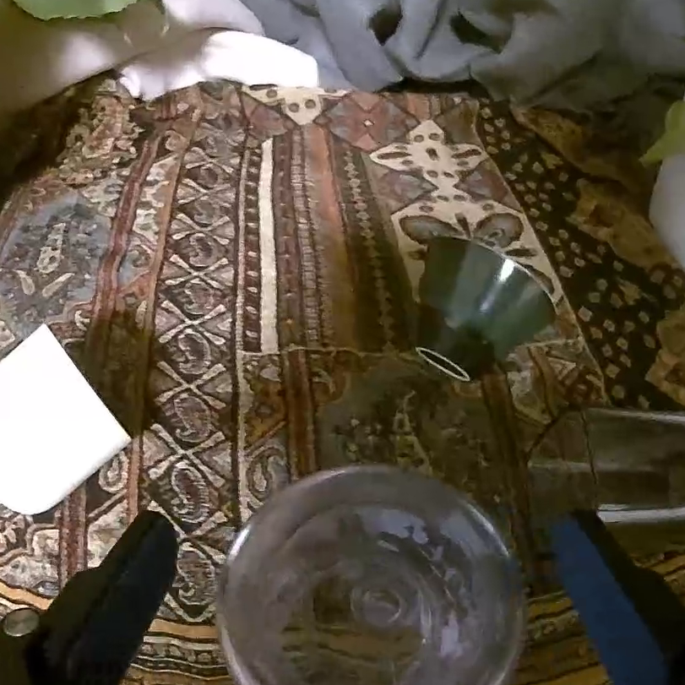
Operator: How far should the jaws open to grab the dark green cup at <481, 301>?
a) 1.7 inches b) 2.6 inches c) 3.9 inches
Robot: b)
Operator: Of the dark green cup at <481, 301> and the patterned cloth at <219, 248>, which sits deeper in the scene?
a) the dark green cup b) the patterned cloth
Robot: b)
